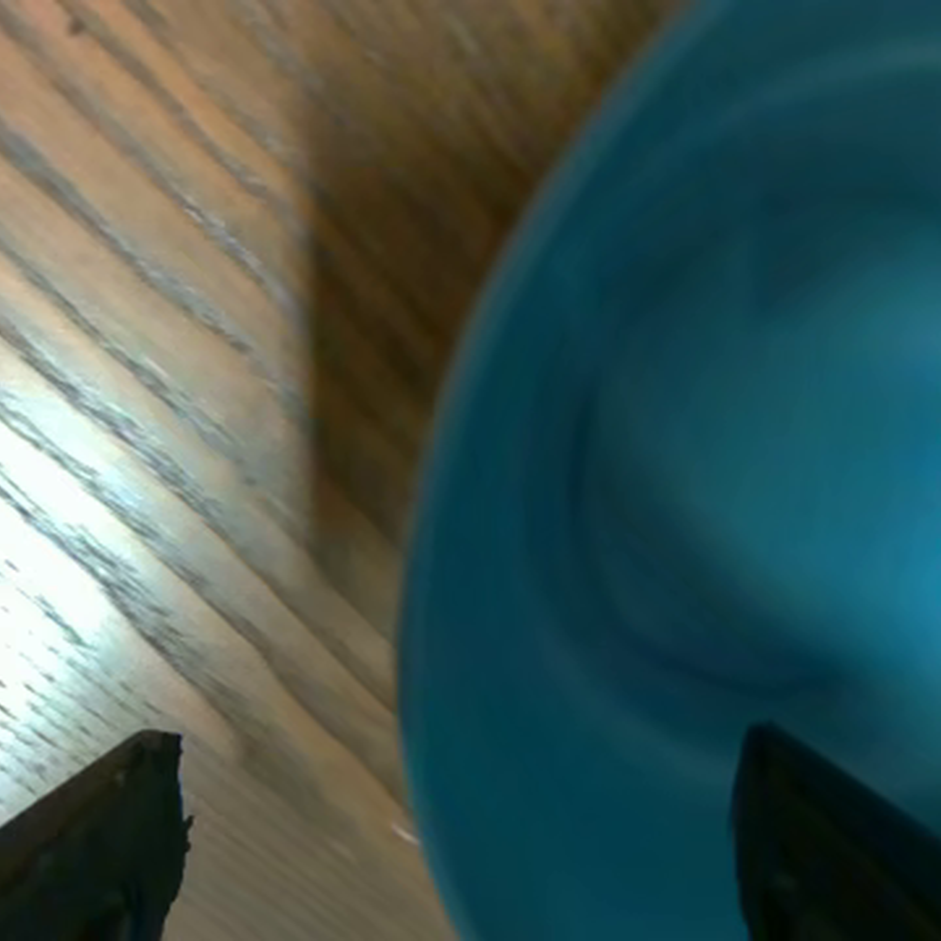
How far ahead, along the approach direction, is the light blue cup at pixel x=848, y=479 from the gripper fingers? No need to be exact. I'd say 7 centimetres.
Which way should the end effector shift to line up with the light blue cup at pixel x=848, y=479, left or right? Should be right.
